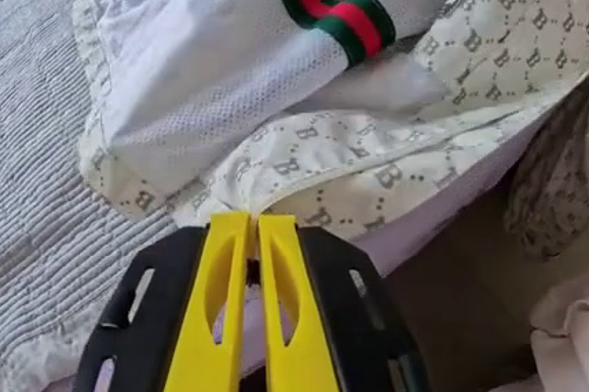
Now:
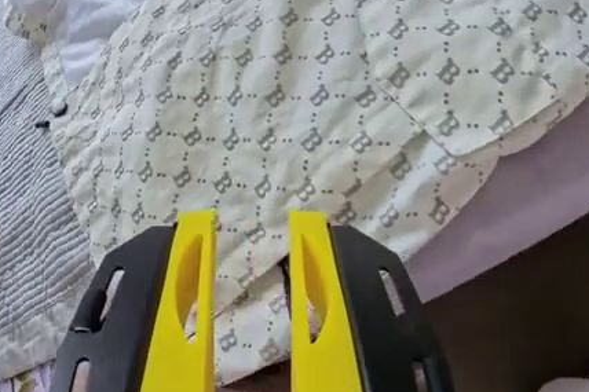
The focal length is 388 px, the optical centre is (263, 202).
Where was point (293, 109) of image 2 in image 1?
moved
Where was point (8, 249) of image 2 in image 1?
out of view
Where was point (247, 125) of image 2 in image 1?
moved
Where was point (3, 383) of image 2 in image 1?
out of view
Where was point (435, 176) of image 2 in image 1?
moved
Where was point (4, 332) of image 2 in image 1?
out of view
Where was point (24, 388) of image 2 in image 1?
out of view
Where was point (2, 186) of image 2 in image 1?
out of view
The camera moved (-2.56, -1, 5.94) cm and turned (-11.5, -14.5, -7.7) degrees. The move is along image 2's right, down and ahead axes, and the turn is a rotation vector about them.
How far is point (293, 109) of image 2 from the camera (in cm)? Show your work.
Match in image 1: it moved, so can't triangulate
Estimated depth ≈ 24.2 cm
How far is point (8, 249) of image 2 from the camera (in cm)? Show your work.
Match in image 1: out of view, so can't triangulate
Estimated depth ≈ 36.5 cm
